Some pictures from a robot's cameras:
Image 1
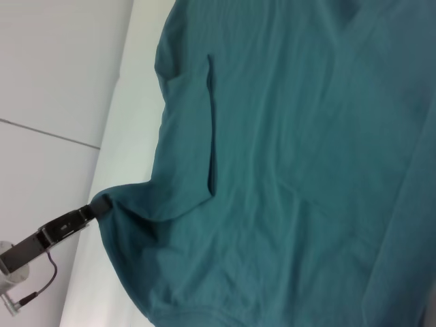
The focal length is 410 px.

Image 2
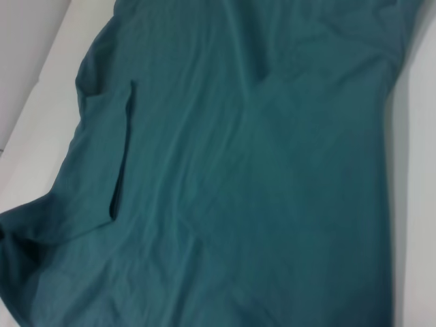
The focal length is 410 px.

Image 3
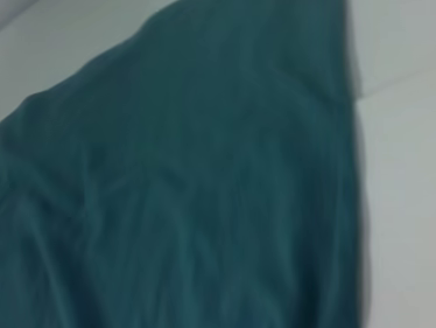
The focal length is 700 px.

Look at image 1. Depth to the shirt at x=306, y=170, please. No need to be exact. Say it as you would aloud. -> Three hundred one millimetres.
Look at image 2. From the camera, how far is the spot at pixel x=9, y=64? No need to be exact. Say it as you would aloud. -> Eight hundred sixty-four millimetres.
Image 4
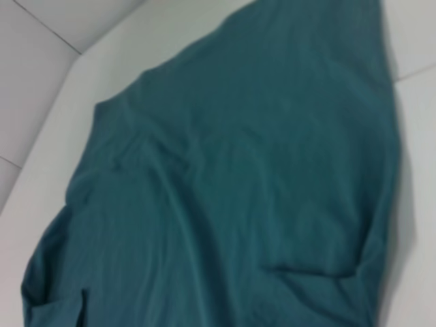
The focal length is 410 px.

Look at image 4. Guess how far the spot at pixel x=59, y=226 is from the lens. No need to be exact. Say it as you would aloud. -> Five hundred eighty-two millimetres.
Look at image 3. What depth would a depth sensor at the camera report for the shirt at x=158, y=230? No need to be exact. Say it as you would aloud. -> Four hundred forty-four millimetres.
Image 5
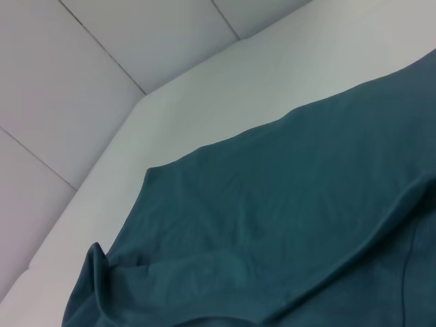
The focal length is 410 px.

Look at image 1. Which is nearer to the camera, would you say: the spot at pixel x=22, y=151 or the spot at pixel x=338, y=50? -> The spot at pixel x=338, y=50.
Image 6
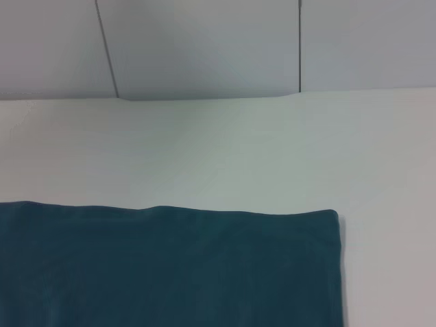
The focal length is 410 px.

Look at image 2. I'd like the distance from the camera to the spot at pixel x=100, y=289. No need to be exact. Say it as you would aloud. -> Three hundred sixty-five millimetres.
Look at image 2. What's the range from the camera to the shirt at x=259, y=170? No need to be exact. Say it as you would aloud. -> Two hundred eighty-seven millimetres.
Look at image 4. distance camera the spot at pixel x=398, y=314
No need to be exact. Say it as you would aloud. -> Two hundred thirty-five millimetres.
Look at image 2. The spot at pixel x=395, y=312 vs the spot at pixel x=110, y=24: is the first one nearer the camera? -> Yes.
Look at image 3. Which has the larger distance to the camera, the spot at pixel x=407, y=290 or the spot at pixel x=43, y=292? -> The spot at pixel x=43, y=292.
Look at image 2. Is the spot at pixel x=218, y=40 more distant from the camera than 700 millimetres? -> No.
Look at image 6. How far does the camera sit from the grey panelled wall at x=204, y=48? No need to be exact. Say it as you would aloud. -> Eight hundred thirty millimetres.
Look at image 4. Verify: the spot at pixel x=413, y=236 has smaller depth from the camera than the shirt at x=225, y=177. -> Yes.
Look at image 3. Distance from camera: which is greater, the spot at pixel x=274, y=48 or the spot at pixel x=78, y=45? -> The spot at pixel x=78, y=45.
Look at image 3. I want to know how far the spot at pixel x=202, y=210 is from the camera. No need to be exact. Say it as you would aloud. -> Four hundred twenty-six millimetres.
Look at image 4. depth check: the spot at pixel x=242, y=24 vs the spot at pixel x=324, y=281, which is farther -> The spot at pixel x=242, y=24.
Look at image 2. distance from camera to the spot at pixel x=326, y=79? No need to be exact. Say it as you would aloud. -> Two hundred seventy-nine millimetres.
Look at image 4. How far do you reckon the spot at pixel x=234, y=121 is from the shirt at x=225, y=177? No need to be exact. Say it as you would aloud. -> Seventy-four millimetres.
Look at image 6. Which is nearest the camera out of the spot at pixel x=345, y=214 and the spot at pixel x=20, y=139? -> The spot at pixel x=345, y=214.
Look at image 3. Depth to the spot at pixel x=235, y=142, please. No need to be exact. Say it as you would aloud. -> Four hundred fifty-one millimetres.
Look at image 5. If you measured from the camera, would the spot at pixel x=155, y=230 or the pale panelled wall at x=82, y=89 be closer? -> The spot at pixel x=155, y=230.
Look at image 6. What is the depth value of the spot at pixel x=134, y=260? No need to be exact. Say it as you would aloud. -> Four hundred twenty-two millimetres.
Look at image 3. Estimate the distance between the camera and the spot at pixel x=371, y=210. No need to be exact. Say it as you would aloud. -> Three hundred forty-four millimetres.
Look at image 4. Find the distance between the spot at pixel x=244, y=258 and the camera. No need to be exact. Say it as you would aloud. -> Three hundred twenty-eight millimetres.
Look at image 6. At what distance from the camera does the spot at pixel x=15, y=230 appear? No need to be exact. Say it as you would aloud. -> Four hundred ninety millimetres.
